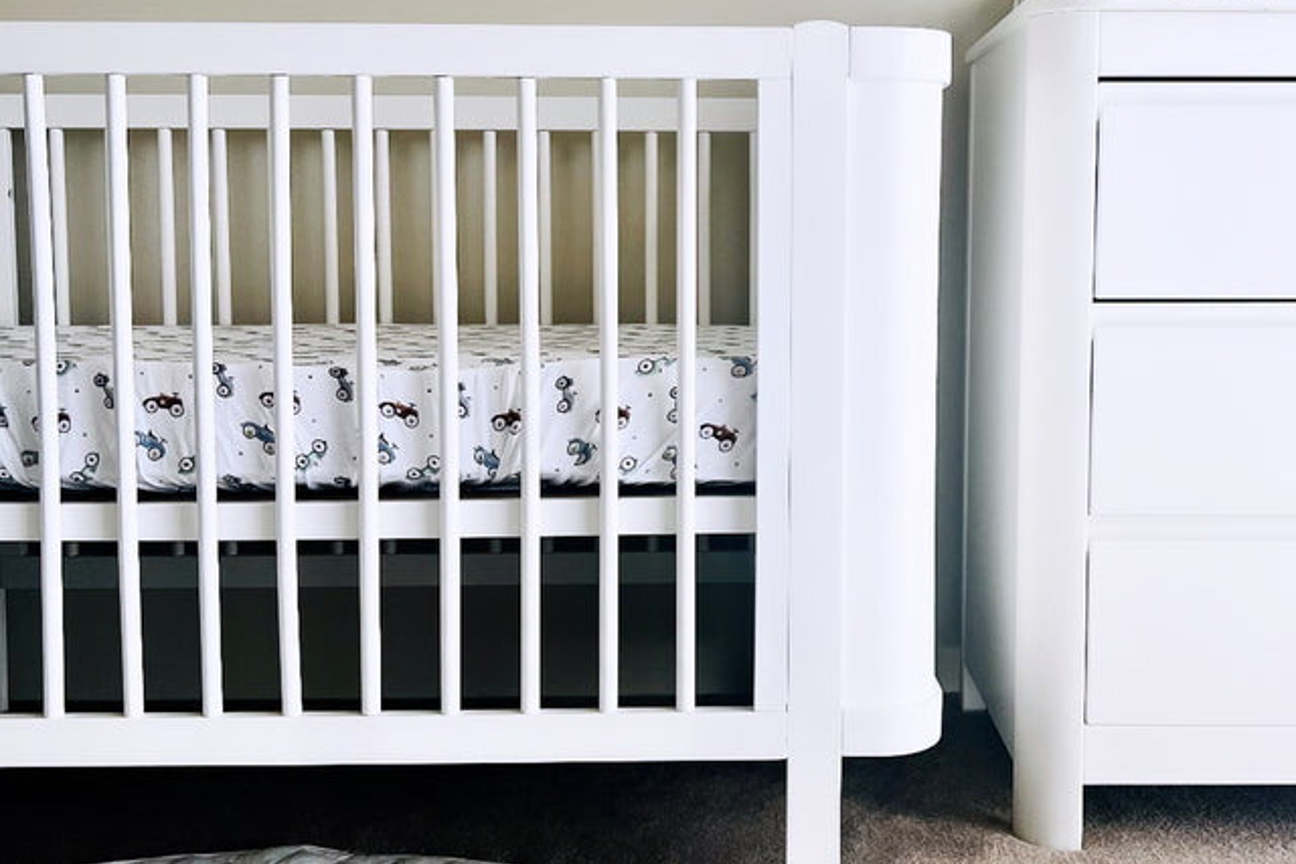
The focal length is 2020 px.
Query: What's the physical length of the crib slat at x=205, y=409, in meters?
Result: 0.60
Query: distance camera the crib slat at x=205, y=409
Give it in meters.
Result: 1.90
